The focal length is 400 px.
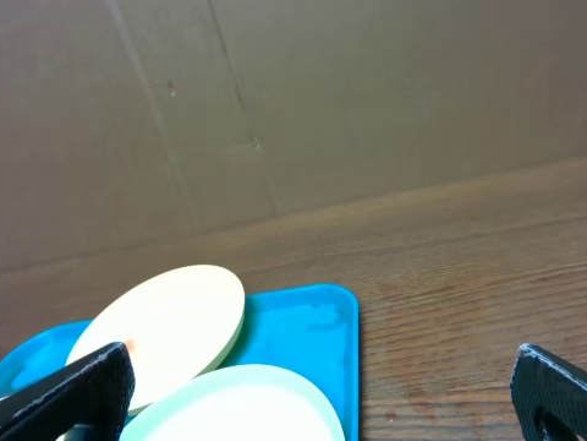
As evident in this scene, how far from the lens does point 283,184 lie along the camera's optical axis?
64.1cm

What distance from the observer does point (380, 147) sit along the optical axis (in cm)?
59.0

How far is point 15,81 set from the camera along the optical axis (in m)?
0.636

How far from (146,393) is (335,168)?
398mm

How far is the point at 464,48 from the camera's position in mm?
516

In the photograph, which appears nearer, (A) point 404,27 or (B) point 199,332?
(B) point 199,332

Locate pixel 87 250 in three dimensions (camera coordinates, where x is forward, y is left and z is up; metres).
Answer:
(0.758, 0.379, -0.055)

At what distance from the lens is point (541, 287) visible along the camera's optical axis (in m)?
0.342

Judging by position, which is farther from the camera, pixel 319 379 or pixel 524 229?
pixel 524 229

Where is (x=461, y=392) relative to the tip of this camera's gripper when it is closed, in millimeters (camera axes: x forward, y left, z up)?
(183, -115, -90)

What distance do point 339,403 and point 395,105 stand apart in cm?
41.8

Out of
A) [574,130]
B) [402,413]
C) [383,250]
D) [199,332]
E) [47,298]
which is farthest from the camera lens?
[47,298]

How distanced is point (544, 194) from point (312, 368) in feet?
1.217

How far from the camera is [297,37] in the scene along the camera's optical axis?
544mm

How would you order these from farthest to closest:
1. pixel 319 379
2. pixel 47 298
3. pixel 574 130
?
pixel 47 298 > pixel 574 130 > pixel 319 379

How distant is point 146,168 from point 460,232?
49.6 centimetres

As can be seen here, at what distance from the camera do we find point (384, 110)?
1.860 ft

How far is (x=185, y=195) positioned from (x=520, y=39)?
0.548 metres

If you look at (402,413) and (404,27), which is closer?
(402,413)

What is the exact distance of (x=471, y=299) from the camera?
357mm

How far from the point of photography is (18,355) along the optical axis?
0.477 m

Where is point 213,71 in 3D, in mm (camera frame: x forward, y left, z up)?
(583, 115, 216)

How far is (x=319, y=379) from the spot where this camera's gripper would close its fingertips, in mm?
250

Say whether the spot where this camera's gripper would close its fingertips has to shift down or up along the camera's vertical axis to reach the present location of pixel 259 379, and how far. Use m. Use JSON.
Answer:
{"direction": "down", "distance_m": 0.092}

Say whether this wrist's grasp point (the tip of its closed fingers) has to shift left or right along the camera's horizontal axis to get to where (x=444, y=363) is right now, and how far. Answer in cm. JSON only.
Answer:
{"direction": "right", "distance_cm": 11.3}

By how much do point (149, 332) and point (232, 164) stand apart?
0.966 ft

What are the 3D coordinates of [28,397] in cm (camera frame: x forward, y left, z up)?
(6.9, 4.4, -3.0)
